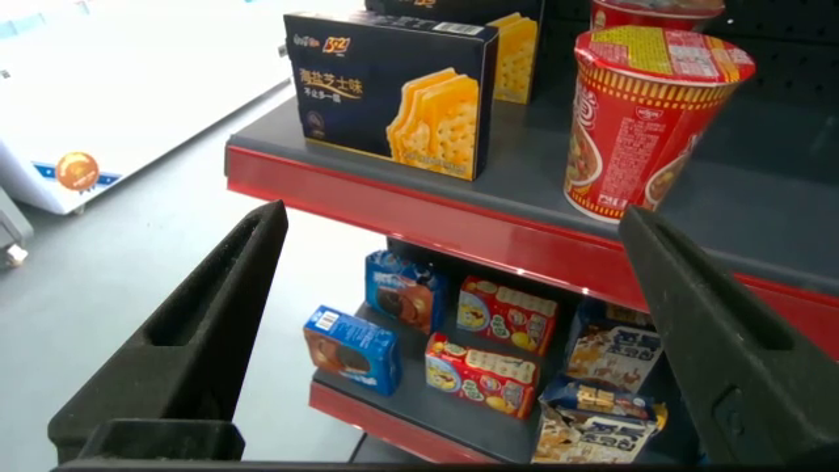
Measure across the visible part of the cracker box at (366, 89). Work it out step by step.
Actual size: about 13.9 cm
Endpoints: (295, 81), (491, 104)
Size in the image = sqrt((491 - 295)^2 + (104 - 81)^2) = 197 px
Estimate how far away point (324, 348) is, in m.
0.573
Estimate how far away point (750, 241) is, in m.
0.261
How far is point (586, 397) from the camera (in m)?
0.443
